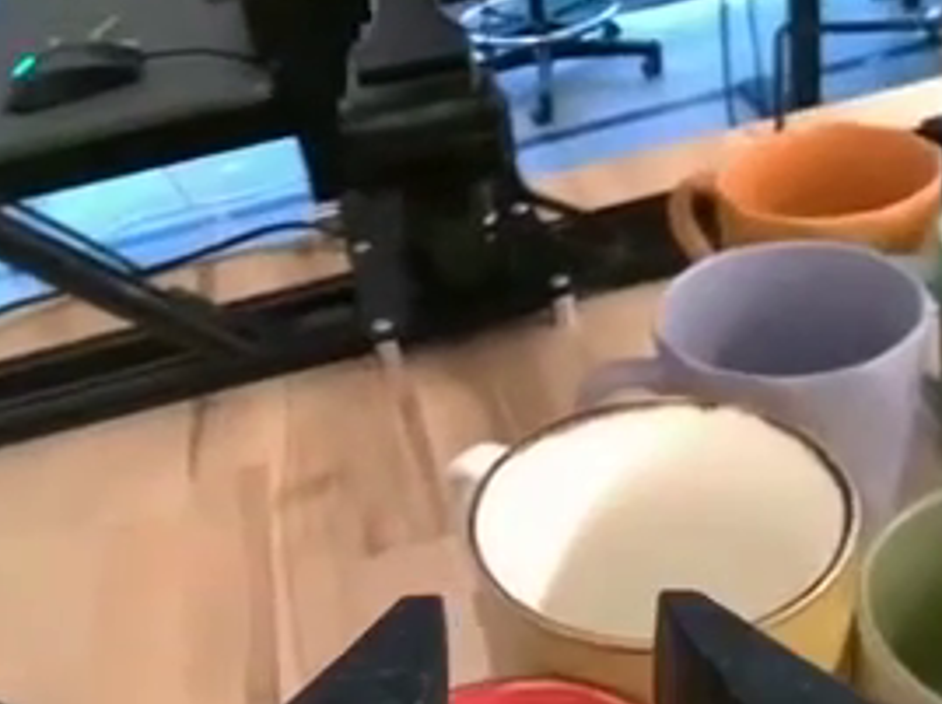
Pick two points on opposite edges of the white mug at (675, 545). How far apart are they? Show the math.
True size: about 9.0 cm
Endpoints: (481, 577), (858, 515)
Apparent size = sqrt((858 - 481)^2 + (577 - 515)^2) = 382 px
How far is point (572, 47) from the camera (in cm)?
325.0
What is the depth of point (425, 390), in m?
0.64
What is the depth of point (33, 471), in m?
0.65
